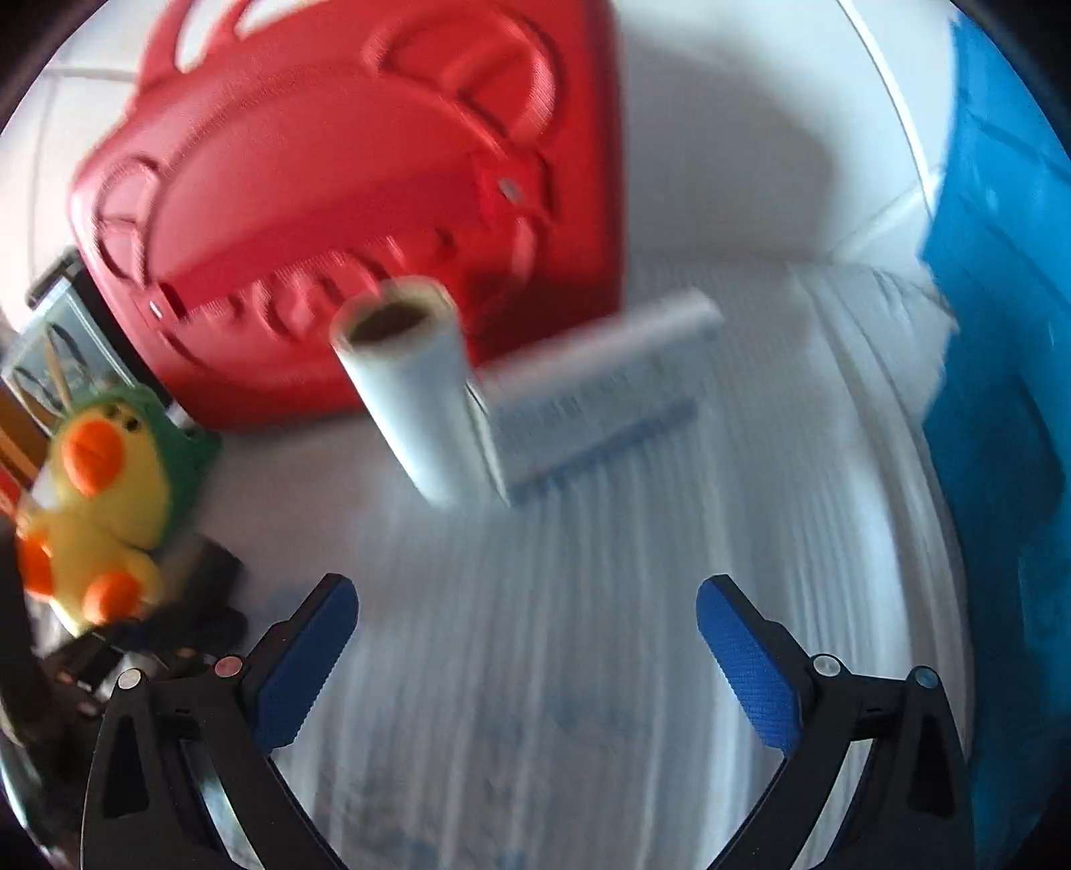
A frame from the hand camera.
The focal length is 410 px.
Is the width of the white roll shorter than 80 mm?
yes

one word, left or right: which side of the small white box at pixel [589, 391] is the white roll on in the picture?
left

